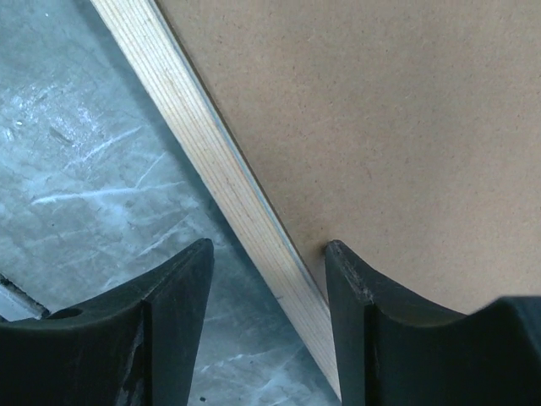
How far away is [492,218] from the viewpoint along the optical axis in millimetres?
161

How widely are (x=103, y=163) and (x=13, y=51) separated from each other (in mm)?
45

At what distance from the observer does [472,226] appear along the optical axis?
160 mm

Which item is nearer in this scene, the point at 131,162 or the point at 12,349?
the point at 12,349

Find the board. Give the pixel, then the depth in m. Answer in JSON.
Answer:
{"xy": [425, 127], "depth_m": 0.143}

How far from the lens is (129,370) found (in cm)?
6.8

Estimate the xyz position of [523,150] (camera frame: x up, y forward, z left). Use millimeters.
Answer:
(23, 153, -109)

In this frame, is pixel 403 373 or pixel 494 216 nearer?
pixel 403 373

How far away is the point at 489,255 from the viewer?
16.6 cm

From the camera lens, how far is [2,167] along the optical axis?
13.3cm

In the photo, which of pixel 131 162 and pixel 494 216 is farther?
pixel 494 216

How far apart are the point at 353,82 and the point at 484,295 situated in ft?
0.398

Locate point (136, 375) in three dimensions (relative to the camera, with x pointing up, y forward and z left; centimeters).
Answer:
(-3.3, 7.1, 2.6)

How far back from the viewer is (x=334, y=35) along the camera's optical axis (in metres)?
0.129

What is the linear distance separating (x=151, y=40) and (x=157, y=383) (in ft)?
0.321

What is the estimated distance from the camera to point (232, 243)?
156mm

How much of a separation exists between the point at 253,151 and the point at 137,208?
51 mm

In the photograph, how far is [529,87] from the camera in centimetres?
14.5
